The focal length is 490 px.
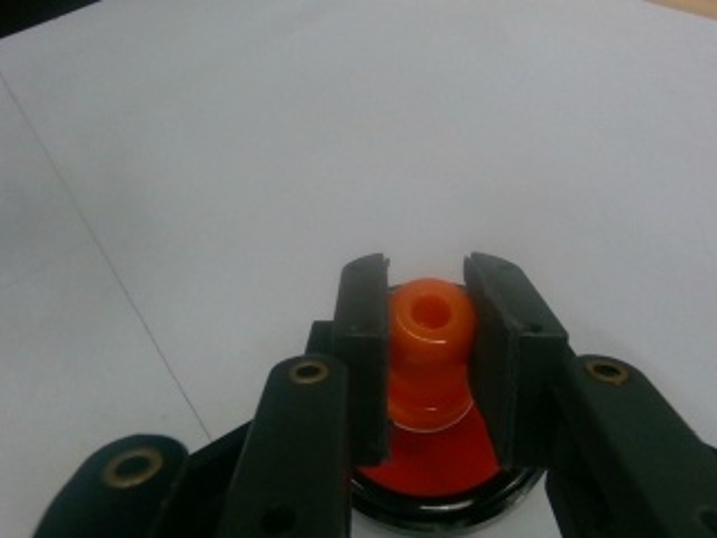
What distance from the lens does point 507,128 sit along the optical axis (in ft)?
0.676

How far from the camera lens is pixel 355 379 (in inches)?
2.98

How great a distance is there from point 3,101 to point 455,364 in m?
0.316

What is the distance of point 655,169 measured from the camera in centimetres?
17.9

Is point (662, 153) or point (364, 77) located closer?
point (662, 153)

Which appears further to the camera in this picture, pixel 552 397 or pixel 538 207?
pixel 538 207

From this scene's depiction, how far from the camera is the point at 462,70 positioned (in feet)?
0.787

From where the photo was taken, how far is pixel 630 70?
0.220 metres

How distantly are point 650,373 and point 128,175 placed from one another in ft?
0.723

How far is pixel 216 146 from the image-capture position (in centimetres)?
23.0

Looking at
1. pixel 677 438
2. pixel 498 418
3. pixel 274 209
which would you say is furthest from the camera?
pixel 274 209

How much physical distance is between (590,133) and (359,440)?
0.175m

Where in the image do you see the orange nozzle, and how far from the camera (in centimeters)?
[429, 326], 9.5 centimeters

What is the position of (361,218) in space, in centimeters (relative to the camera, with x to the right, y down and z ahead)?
(0.2, -1.9, 18.7)

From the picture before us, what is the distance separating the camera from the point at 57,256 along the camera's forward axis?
0.655 ft

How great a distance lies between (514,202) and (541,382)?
118 mm

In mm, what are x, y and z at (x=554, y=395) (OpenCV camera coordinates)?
(29, 19, 71)

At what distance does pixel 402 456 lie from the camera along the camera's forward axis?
10.0 cm
